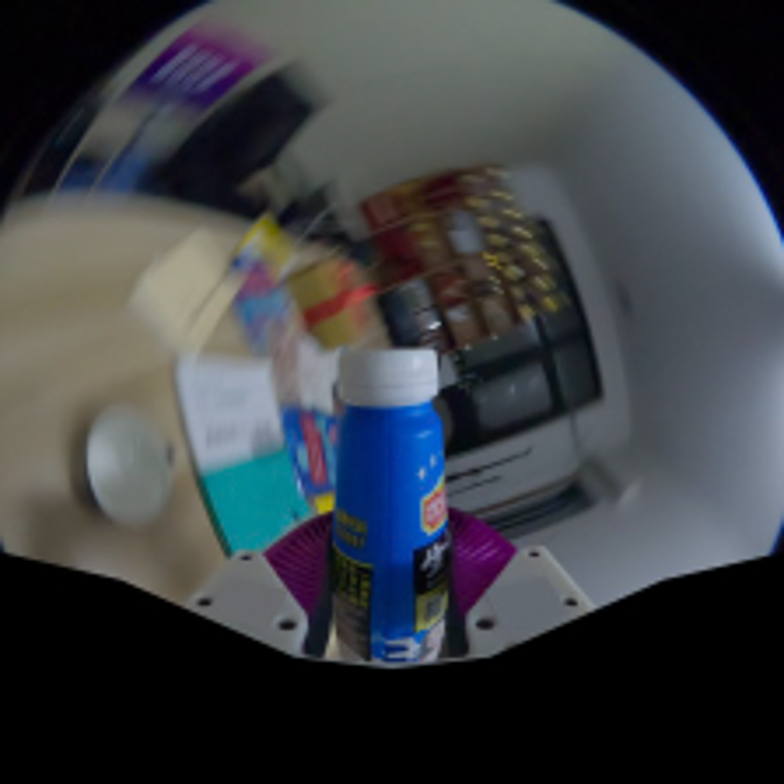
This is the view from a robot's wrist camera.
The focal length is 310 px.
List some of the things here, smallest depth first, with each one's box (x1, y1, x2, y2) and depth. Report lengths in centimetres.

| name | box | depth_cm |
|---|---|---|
| white and teal book | [175, 357, 312, 553] | 36.7 |
| blue snack package | [284, 406, 336, 497] | 55.4 |
| yellow and red package | [287, 259, 378, 350] | 65.9 |

